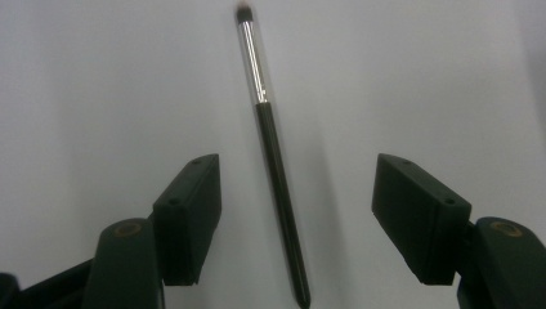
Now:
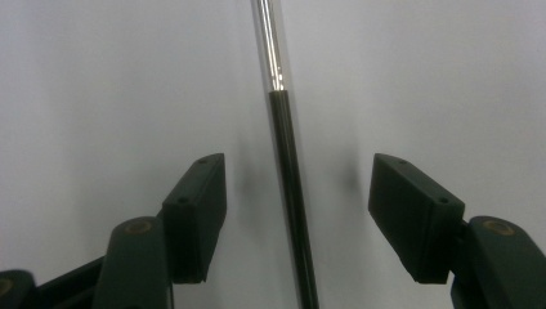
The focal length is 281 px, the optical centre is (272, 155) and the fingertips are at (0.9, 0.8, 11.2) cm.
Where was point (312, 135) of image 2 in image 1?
[296, 142]
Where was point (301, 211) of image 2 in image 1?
[291, 209]
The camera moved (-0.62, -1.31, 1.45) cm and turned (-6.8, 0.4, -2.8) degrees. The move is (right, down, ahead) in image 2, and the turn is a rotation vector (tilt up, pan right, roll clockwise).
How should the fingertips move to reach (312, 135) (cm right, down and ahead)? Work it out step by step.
Same point in image 1: (296, 142)
Lens distortion: small
Without the rotation = (296, 142) rotated by (6.8, -0.4, 2.8) degrees = (296, 109)
Parallax in y = 109 − 135 = -26 px
Pixels from centre = 109 − 155 = -46 px
Depth = (focal length × move down − pixels from centre × move ahead) / parallax = (281 × (-1.31) − (-46) × 1.45) / (-26) = (-368.11 − (-66.7)) / (-26) = -301.41 / (-26) = 11.6 cm
Right of the camera = (x − centre x) × depth / focal length = (312 − 272) × 11.6 / 281 = 1.7 cm
Down from the camera = (y − centre y) × depth / focal length = (135 − 155) × 11.6 / 281 = -0.8 cm
Offset = (right, down, depth) − fingertips = (1.7, -0.8, 11.6) − (0.9, 0.8, 11.2) = (0.8, -1.6, 0.4) cm
Would closing now pinch that exact spot? maybe
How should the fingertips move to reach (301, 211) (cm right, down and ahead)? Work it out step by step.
Same point in image 1: (291, 209)
Lens distortion: small
Without the rotation = (291, 209) rotated by (6.8, -0.4, 2.8) degrees = (287, 176)
Parallax in y = 176 − 211 = -35 px
Pixels from centre = 176 − 155 = 21 px
Depth = (focal length × move down − pixels from centre × move ahead) / parallax = (281 × (-1.31) − 21 × 1.45) / (-35) = (-368.11 − 30.45) / (-35) = -398.56 / (-35) = 11.4 cm
Right of the camera = (x − centre x) × depth / focal length = (301 − 272) × 11.4 / 281 = 1.2 cm
Down from the camera = (y − centre y) × depth / focal length = (211 − 155) × 11.4 / 281 = 2.3 cm
Offset = (right, down, depth) − fingertips = (1.2, 2.3, 11.4) − (0.9, 0.8, 11.2) = (0.3, 1.5, 0.2) cm
Would closing now pinch that exact spot? maybe
